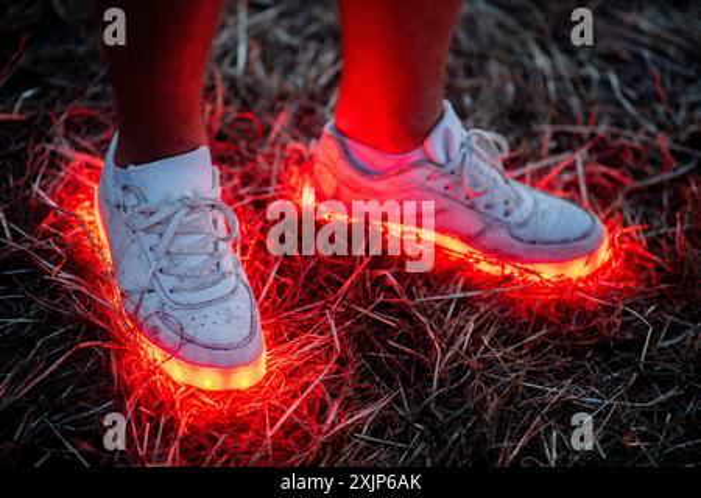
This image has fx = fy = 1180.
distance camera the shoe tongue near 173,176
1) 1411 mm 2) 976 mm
2
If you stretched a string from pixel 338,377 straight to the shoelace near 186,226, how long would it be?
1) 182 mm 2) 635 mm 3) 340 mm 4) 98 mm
1
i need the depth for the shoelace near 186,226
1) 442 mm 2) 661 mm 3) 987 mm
3
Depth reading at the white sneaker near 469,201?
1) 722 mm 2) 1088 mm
2
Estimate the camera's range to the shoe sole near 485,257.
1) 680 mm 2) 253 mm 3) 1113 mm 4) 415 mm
3
